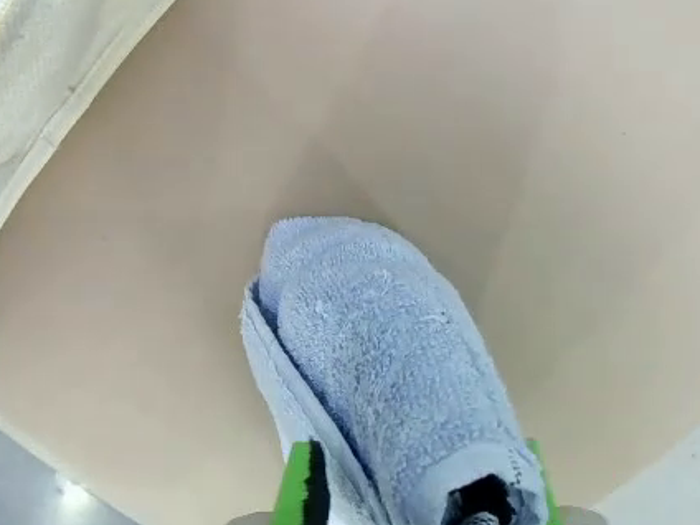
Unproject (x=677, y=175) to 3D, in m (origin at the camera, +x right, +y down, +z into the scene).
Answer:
(0.161, -0.046, 0.265)

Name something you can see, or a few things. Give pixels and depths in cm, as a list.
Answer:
- towel (377,390): 14.0 cm

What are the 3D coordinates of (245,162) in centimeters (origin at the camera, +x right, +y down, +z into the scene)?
(-4.6, -4.4, 25.8)

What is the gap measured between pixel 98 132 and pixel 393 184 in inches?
5.32

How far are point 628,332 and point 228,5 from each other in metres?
0.259

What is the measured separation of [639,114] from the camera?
0.827 ft

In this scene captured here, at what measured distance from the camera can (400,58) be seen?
0.242 m

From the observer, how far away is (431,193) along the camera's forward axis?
267mm

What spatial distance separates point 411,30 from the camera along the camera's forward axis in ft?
0.777

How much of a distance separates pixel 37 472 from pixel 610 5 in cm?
177.4

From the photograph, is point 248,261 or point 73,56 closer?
point 73,56

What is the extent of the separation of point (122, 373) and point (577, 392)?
252 millimetres

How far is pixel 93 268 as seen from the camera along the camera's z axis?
276mm

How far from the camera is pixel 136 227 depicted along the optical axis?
0.268 metres

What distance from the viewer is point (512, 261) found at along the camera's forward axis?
28.2cm

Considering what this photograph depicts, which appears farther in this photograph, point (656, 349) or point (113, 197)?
point (656, 349)

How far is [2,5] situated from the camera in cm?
10.4

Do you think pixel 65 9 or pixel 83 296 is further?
pixel 83 296
